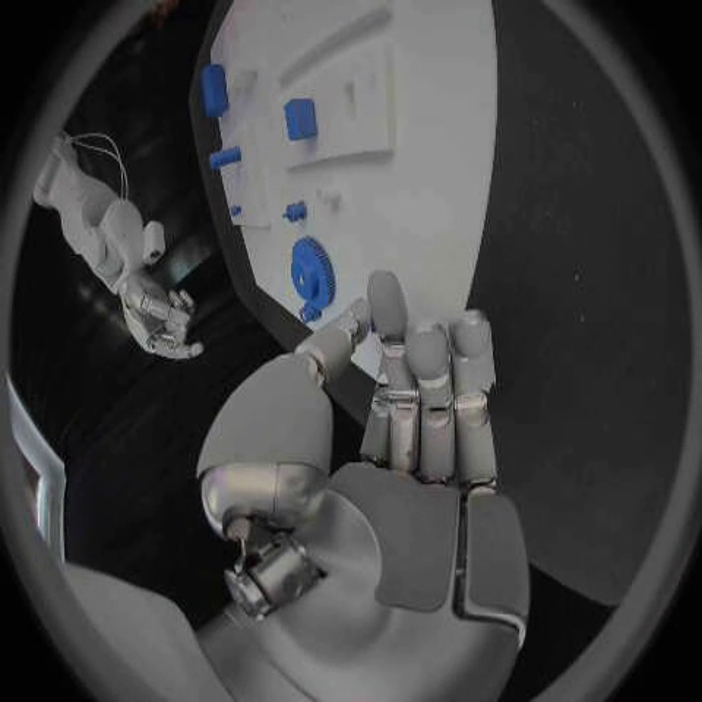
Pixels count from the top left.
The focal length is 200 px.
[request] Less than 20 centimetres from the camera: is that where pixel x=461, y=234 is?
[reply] yes
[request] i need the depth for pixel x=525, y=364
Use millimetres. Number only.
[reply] 90
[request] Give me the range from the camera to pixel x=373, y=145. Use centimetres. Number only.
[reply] 8.4
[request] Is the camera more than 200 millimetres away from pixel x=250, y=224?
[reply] yes
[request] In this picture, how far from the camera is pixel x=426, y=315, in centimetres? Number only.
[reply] 12.6
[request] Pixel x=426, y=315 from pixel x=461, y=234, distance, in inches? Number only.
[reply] 1.9
